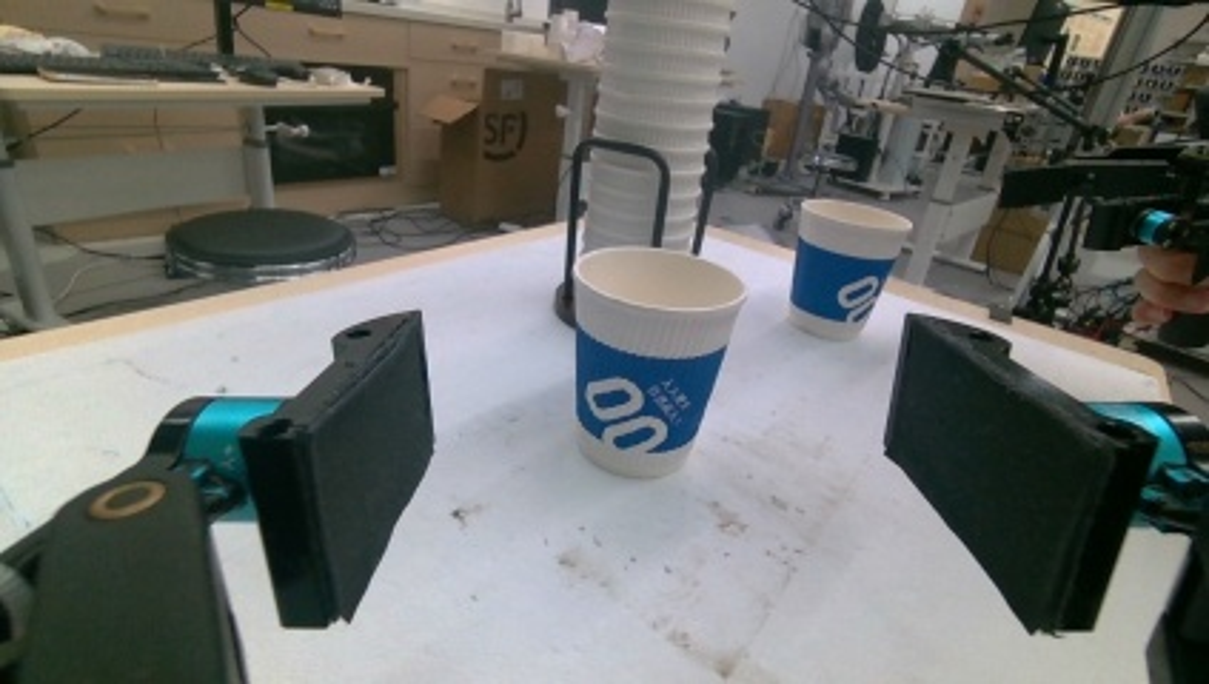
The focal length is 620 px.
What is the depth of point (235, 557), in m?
0.225
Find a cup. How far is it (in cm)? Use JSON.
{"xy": [682, 294], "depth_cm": 30.2}
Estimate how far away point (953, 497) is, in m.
0.090
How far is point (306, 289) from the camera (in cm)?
44.3
